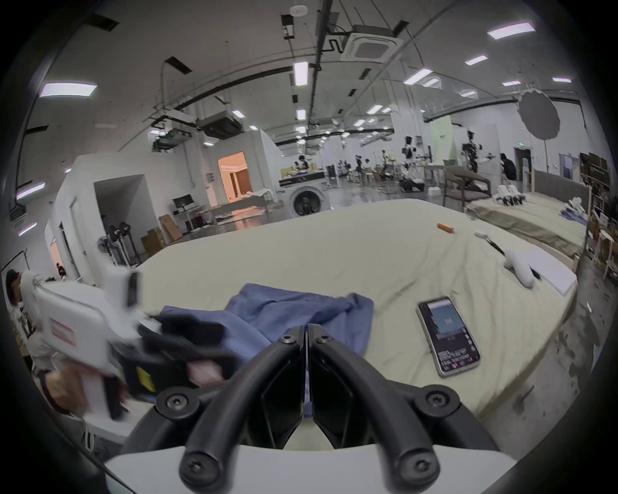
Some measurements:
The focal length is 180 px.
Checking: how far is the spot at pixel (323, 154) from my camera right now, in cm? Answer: 753.9 centimetres
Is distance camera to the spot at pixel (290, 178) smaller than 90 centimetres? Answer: no
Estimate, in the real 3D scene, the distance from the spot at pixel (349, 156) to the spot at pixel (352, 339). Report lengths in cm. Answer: 865.0 centimetres
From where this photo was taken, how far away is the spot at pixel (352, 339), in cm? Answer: 26.4 centimetres
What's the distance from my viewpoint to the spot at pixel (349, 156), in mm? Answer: 7552 millimetres
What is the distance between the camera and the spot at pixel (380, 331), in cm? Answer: 27.5 centimetres
